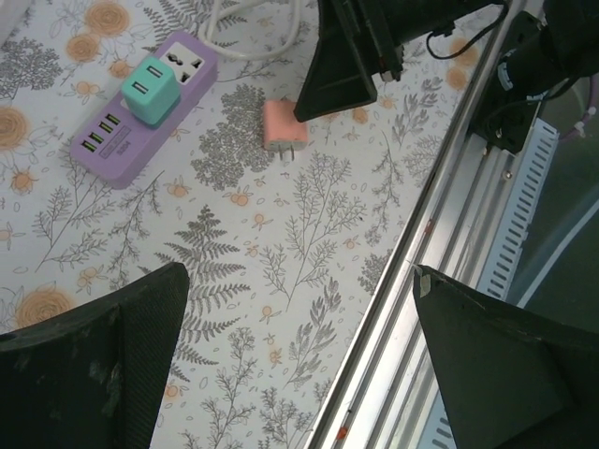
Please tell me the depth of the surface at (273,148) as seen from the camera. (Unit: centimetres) about 37 centimetres
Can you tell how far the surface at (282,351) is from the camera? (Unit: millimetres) about 343 millimetres
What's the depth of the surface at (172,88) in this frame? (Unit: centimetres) about 30 centimetres
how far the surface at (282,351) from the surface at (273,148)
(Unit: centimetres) about 20 centimetres
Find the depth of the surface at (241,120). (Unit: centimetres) about 38 centimetres
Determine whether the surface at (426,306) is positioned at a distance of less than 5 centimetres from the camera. nope
